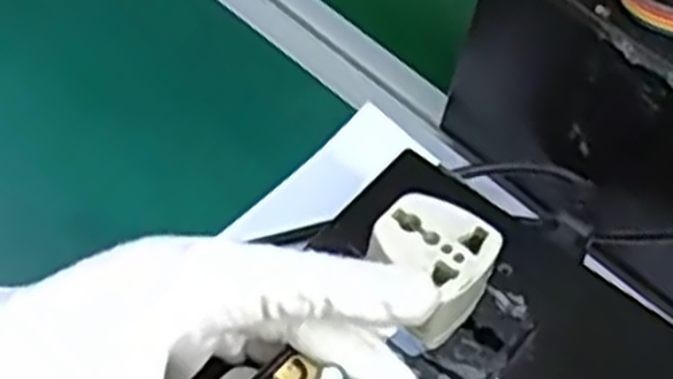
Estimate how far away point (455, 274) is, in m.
0.309
